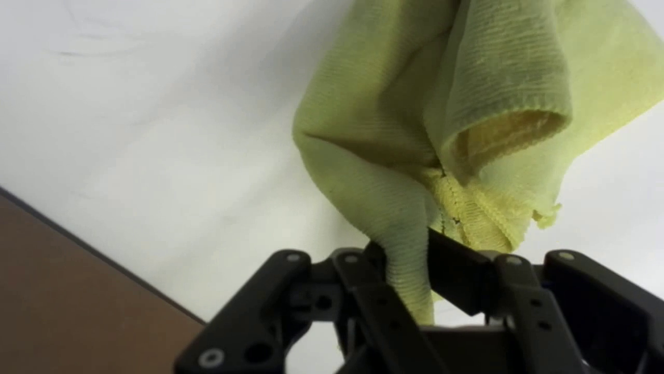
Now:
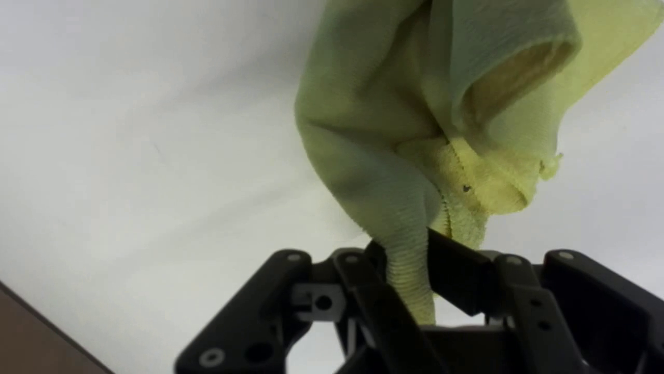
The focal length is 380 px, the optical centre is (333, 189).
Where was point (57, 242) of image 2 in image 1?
[224, 244]
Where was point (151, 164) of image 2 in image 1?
hidden
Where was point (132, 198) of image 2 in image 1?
[296, 173]
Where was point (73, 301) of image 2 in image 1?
hidden
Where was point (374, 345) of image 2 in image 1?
on the gripper
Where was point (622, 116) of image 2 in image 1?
out of view
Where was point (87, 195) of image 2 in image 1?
[249, 181]
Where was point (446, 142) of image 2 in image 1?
moved
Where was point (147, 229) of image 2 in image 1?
[315, 206]
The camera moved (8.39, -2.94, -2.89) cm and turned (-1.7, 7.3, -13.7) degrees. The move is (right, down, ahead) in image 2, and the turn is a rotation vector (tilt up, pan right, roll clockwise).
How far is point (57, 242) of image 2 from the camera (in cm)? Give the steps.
Match in image 1: (224, 244)
Lens distortion: small
With the camera's turn undone = (224, 244) rotated by (1.7, -7.3, 13.7) degrees = (161, 200)
Shift in x = 161 - 57 = 104 px
Pixels from centre = 161 - 333 = -172 px
Depth = (focal length * move right - pixels from centre * move ahead) / shift = (380 * 8.39 - (-172) * (-2.89)) / 104 = (3188.2 - 497.08) / 104 = 2691.12 / 104 = 25.9 cm
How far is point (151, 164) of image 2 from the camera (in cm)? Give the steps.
Match in image 1: hidden, so can't triangulate
Depth ~ 23.4 cm
